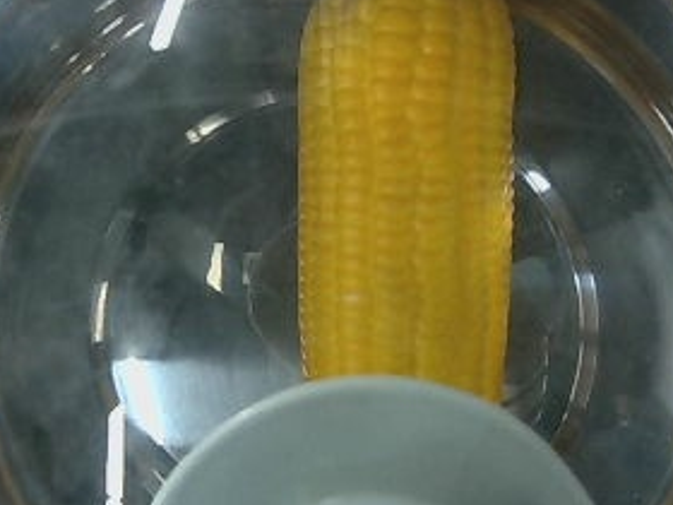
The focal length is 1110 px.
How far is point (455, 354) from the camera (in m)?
0.240
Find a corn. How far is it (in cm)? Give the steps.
Location: (407, 73)
Edges: (302, 172), (511, 175)
Apparent size = sqrt((511 - 302)^2 + (175 - 172)^2) = 209 px
Physical size ≈ 4.6 cm
Depth = focal length * physical size / apparent size = 1110 * 4.6 / 209 = 24.4 cm
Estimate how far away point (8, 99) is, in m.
0.235
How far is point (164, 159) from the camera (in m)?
0.275
